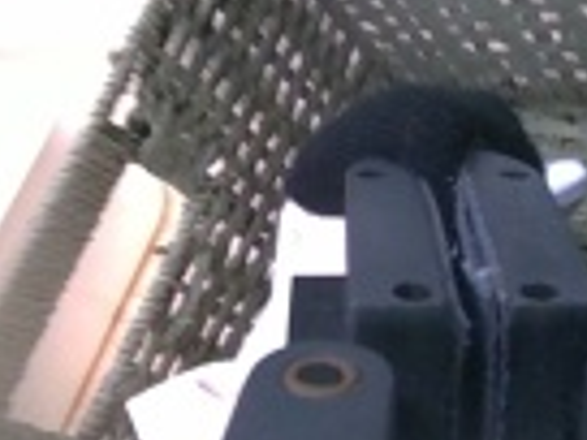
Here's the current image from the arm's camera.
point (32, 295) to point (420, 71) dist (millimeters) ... 164
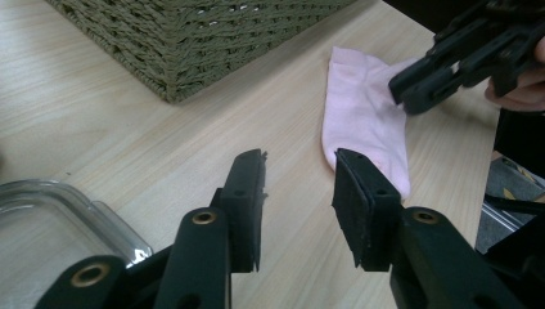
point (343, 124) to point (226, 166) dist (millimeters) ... 110
